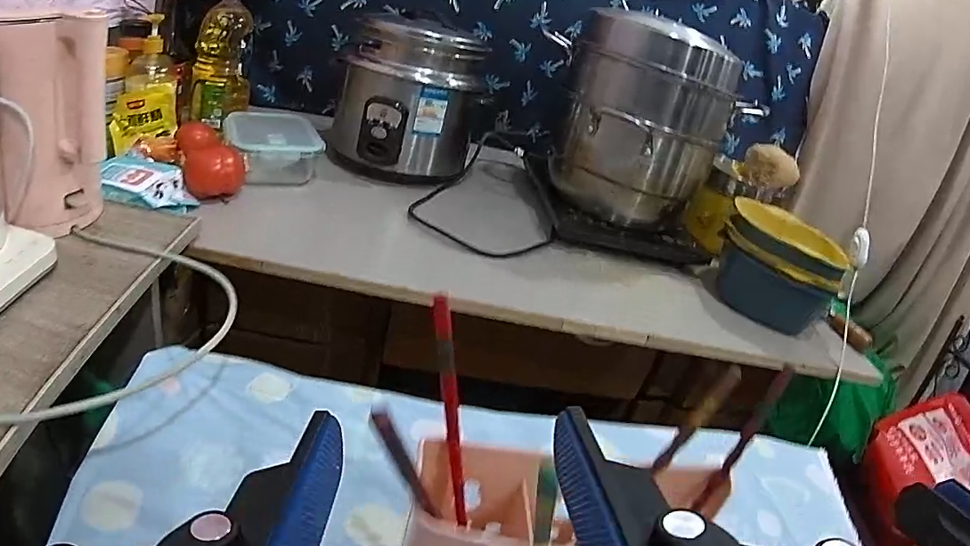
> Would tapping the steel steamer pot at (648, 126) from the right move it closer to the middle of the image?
yes
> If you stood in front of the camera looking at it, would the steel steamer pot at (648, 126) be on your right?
no
